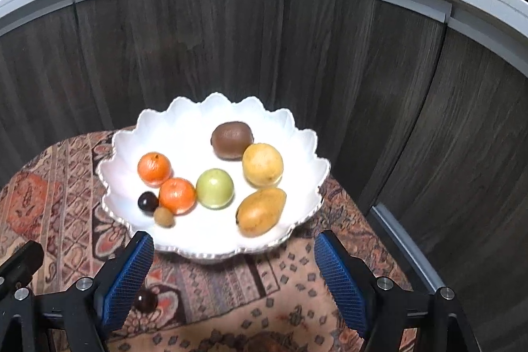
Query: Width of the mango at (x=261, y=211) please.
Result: That'd be about 43 millimetres.
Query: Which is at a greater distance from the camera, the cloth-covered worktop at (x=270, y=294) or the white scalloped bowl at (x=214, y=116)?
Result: Looks like the white scalloped bowl.
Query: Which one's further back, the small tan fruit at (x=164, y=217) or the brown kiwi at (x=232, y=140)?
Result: The brown kiwi is farther.
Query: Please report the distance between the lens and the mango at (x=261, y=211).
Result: The depth is 247 millimetres.
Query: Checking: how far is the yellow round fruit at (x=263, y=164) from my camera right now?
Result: About 300 millimetres from the camera.
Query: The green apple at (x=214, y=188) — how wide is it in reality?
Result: Somewhere near 46 millimetres.
